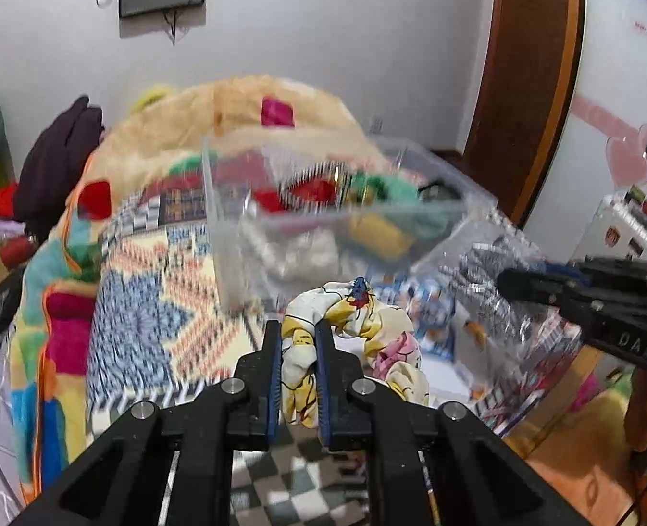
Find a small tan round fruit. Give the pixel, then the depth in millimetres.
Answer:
not found
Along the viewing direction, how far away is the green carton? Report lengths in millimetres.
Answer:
no green carton in view
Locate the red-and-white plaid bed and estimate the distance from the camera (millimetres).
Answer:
can't see any red-and-white plaid bed
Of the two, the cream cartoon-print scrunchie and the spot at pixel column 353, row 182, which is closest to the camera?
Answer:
cream cartoon-print scrunchie
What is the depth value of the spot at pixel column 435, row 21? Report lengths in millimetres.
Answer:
1329
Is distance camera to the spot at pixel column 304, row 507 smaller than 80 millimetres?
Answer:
no
